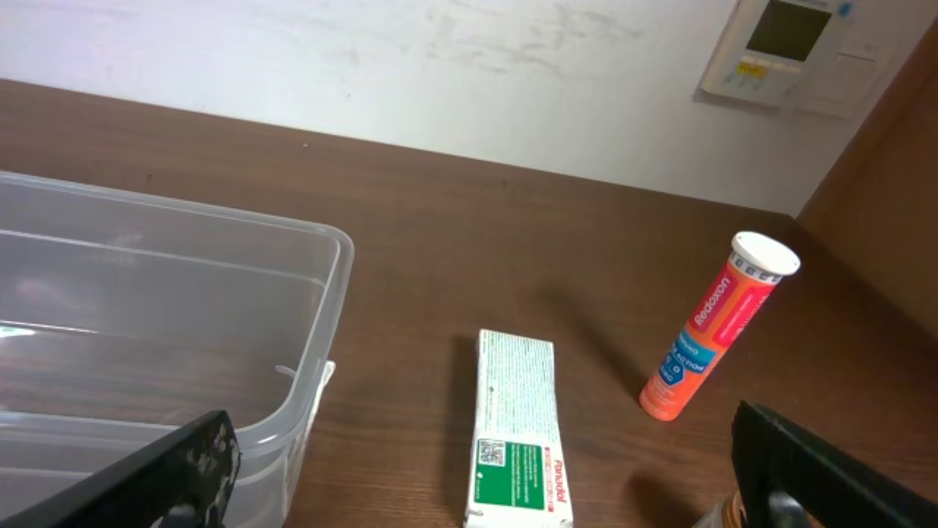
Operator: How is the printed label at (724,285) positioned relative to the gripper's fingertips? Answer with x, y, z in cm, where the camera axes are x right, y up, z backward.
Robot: [14.5, 2.2, -16.9]
